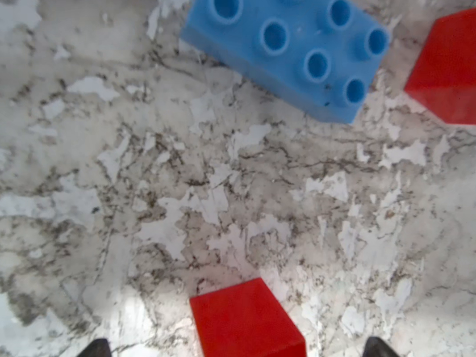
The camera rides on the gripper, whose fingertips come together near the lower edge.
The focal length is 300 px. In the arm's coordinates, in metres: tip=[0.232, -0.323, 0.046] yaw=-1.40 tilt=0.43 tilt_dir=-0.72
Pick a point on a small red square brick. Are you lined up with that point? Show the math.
Small red square brick: at (251, 352)
Where the gripper would land: (227, 342)
Error right in the picture ≈ 0.007 m
Error up in the picture ≈ -0.001 m
Picture right, in the arm's axes = (cos(yaw), sin(yaw)) = (cos(-1.40), sin(-1.40)) = (0.170, -0.985)
Picture up, in the arm's axes = (-sin(yaw), cos(yaw)) = (0.985, 0.170)
Move = error right * picture right + error up * picture up = 0.007 * (0.170, -0.985) + (-0.001) * (0.985, 0.170) = (0.000, -0.007) m
Goal = tip + move = (0.232, -0.323) + (0.000, -0.007) = (0.232, -0.330) m
Length of the move = sqrt(0.000^2 + (-0.007)^2) = 0.007 m
Lined up (within 0.02 m)? 0.007 < 0.02, so yes
